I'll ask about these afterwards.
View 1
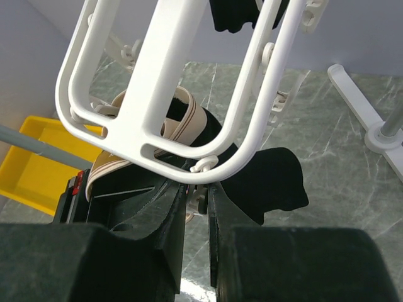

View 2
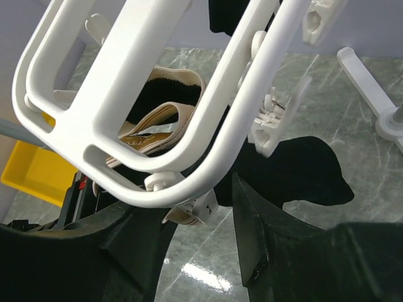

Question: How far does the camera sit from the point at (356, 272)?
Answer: Approximately 3.1 cm

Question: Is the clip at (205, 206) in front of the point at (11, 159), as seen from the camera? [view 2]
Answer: Yes

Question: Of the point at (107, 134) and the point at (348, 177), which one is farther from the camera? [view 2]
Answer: The point at (348, 177)

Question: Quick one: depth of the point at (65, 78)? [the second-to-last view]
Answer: Approximately 15.6 cm

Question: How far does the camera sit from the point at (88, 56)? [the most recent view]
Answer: Approximately 86.2 cm

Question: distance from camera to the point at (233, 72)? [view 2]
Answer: Approximately 9.0 cm

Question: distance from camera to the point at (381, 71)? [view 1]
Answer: Approximately 51.6 cm

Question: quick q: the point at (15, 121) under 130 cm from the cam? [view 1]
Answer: Yes

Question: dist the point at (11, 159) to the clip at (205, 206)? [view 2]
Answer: Approximately 84.5 cm

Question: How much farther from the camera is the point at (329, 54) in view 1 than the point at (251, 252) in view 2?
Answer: 43.9 cm

